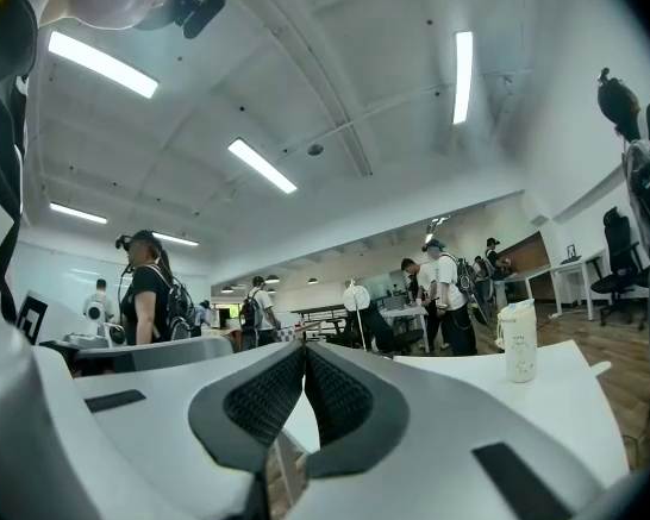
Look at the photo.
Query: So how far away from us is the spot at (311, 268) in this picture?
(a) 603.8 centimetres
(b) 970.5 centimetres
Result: (a) 603.8 centimetres
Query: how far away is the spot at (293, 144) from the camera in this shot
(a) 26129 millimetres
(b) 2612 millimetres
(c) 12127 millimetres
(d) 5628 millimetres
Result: (b) 2612 millimetres
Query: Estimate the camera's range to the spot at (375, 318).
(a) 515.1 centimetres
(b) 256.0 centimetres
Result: (b) 256.0 centimetres
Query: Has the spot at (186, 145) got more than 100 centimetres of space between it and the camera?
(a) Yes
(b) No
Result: (a) Yes
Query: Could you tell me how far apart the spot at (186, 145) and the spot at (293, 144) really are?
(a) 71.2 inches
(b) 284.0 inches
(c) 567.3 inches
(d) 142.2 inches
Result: (a) 71.2 inches
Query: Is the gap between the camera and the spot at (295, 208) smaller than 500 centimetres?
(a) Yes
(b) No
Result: (a) Yes
